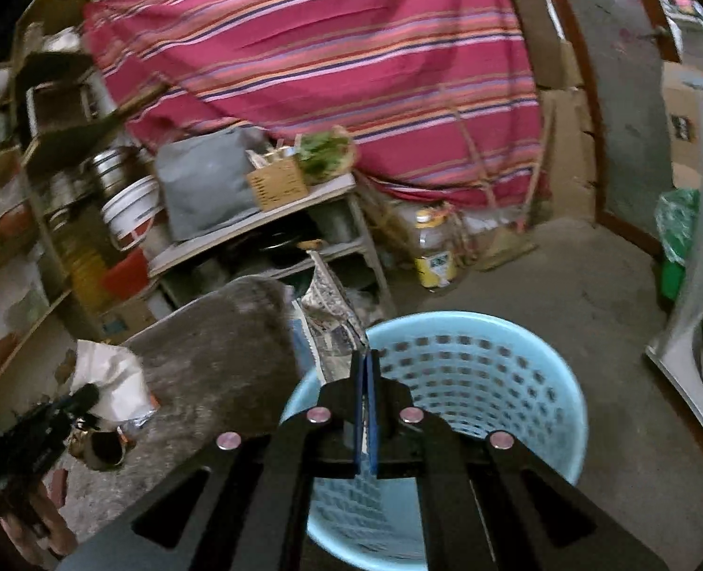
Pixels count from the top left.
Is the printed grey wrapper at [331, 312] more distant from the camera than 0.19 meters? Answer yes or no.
no

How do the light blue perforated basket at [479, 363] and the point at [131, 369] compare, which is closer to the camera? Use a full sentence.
Weighing the light blue perforated basket at [479, 363] against the point at [131, 369] for camera distance, the nearer is the point at [131, 369].

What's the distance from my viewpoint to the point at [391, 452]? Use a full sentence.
The depth at the point at [391, 452] is 0.068 meters.

